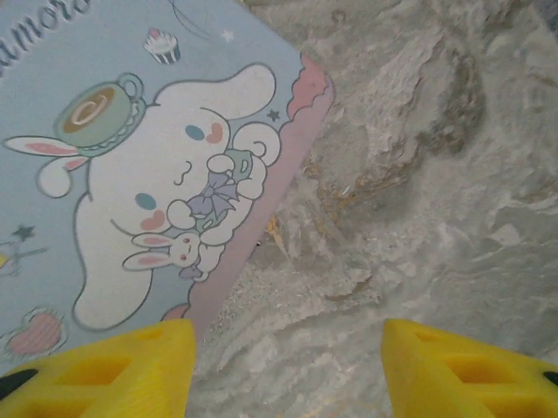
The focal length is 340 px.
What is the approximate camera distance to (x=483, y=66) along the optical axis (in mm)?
324

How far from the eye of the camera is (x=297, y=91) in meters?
0.163

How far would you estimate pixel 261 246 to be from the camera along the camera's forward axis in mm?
221

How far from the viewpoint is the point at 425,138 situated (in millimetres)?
284

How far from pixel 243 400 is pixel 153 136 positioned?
6.26 inches

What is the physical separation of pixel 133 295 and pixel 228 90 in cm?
9.3

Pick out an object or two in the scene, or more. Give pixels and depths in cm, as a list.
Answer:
- tin [131, 174]: 13.1 cm

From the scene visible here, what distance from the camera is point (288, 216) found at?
231mm

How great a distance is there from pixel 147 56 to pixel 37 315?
0.106m

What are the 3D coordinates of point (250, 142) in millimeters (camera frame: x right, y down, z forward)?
(-14, -29, 150)

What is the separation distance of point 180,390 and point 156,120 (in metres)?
0.101

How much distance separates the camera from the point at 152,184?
13.3cm

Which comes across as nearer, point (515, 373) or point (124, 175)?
point (515, 373)

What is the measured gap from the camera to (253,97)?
0.154 meters

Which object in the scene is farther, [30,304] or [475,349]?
[30,304]

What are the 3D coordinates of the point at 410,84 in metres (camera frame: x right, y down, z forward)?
(0.108, -0.106, 0.288)

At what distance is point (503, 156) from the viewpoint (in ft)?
1.022

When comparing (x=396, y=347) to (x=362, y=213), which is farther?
(x=362, y=213)
